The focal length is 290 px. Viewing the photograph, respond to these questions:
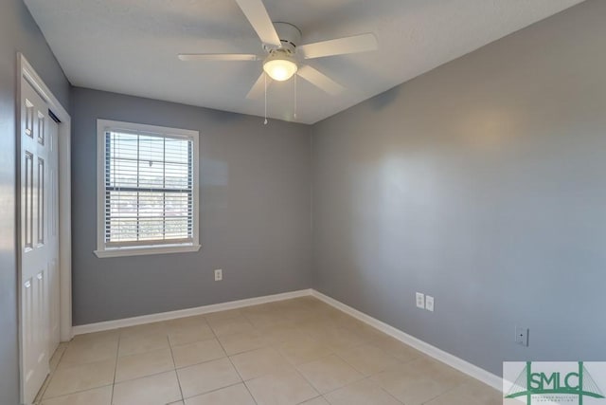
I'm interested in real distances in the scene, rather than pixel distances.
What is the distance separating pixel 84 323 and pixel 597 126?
429 centimetres

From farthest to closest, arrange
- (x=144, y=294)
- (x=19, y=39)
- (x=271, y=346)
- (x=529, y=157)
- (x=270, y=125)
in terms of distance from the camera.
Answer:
(x=270, y=125)
(x=144, y=294)
(x=271, y=346)
(x=529, y=157)
(x=19, y=39)

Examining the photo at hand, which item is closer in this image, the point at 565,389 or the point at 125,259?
the point at 565,389

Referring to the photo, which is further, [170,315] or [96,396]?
[170,315]

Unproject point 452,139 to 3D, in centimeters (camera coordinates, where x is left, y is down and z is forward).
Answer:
(-120, -50, 236)

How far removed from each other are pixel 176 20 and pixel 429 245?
2.52m

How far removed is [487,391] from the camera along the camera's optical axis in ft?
6.57

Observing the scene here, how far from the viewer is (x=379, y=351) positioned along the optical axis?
2553mm

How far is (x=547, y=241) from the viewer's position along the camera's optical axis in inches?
71.8

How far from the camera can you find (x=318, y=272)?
4.01 metres

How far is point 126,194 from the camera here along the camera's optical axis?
10.1 feet

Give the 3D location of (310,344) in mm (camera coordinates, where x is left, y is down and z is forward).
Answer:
(-65, 1297, 2678)

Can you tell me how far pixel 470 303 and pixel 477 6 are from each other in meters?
2.00

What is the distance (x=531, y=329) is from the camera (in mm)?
1893

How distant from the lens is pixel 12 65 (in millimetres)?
1517

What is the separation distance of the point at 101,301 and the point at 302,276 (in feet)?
7.58

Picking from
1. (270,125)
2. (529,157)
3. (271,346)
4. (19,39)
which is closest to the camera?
(19,39)

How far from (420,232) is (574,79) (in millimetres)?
1439

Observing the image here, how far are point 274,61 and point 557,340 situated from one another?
2448mm

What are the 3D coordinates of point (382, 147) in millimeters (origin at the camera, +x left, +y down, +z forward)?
(-813, -565, 3016)

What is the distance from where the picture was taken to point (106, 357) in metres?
2.43

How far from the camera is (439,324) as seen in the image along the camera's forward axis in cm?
244

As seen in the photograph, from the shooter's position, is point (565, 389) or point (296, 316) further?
point (296, 316)
